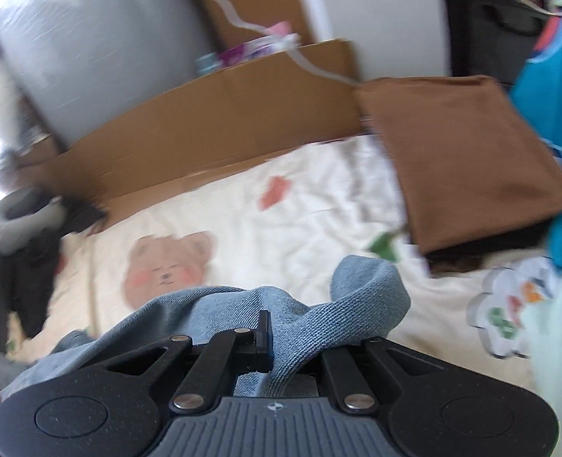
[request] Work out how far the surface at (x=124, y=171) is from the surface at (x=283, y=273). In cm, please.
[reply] 54.2 cm
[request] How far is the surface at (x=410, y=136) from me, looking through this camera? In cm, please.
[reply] 32.1 cm
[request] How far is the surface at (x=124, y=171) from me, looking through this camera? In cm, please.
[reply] 66.5 cm
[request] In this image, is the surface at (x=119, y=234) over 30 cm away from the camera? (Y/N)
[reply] Y
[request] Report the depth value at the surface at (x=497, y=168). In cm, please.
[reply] 27.1 cm
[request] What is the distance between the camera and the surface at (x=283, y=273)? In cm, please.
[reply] 37.6 cm
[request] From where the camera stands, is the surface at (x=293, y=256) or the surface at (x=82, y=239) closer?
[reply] the surface at (x=293, y=256)
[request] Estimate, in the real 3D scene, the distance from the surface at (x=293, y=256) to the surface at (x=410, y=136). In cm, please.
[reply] 22.0 cm
